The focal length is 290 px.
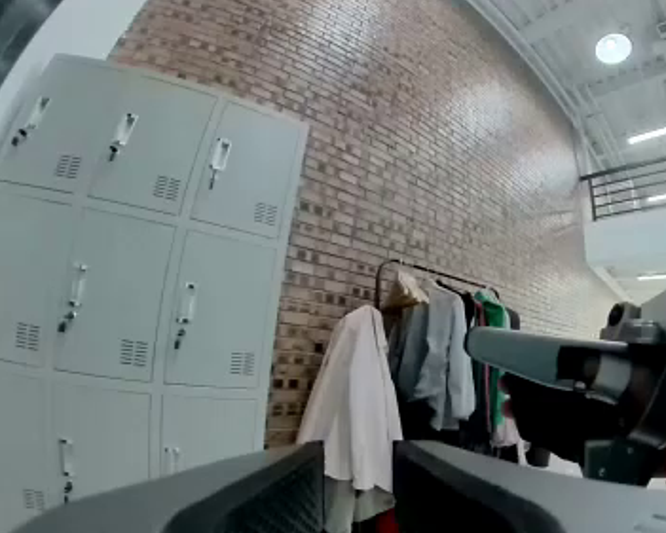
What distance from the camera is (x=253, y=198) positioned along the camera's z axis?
860mm

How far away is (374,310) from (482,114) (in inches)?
92.00

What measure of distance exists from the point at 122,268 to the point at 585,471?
90.7cm

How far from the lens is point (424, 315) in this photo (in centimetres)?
130.9

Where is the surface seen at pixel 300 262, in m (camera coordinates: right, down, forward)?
(-0.152, -0.019, 1.350)

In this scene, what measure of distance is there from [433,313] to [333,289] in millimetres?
499

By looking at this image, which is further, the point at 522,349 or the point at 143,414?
the point at 143,414

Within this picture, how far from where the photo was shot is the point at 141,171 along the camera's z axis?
0.721 meters

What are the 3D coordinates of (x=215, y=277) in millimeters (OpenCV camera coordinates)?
(-327, 27, 777)

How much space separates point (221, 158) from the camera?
83.1 cm

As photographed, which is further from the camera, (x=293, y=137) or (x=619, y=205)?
(x=619, y=205)

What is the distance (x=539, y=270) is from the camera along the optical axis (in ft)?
8.192

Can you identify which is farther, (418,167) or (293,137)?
(418,167)

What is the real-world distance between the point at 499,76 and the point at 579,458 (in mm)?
3934

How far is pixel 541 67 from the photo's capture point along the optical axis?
11.157ft

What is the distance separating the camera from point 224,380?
738 millimetres

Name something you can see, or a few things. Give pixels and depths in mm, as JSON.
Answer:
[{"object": "white coat", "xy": [357, 397], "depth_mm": 985}]

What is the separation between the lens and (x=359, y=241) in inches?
59.53
